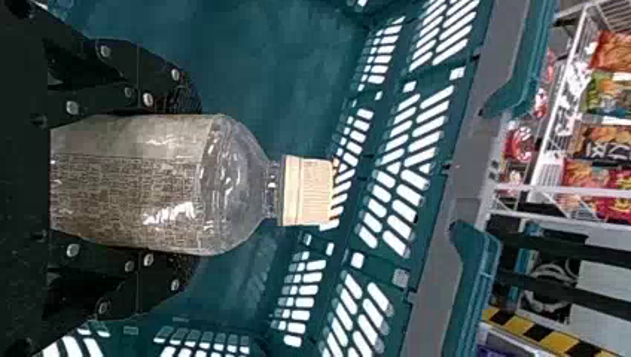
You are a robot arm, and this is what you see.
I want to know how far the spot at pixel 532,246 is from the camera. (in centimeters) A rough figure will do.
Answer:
112 cm
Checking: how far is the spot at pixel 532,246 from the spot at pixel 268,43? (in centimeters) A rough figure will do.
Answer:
116 cm
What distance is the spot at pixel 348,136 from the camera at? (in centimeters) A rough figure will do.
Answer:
37 cm
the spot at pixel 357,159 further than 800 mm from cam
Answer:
nope
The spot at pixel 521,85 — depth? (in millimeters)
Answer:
210 mm
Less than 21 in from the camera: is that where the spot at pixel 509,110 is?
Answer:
yep
